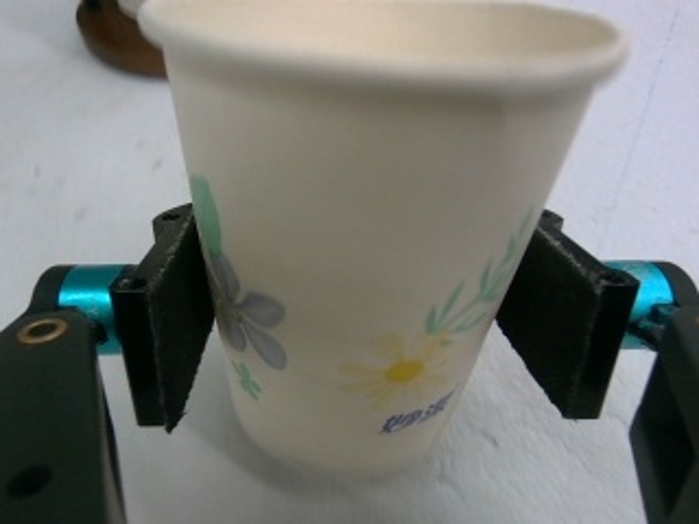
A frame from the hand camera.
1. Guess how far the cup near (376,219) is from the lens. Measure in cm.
5.4 cm
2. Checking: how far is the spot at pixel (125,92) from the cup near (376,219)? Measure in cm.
18.3 cm
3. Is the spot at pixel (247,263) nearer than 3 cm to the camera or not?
no
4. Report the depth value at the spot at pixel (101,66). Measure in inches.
8.1 in
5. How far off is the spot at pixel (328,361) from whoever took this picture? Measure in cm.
6.7 cm
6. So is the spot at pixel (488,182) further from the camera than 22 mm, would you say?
yes
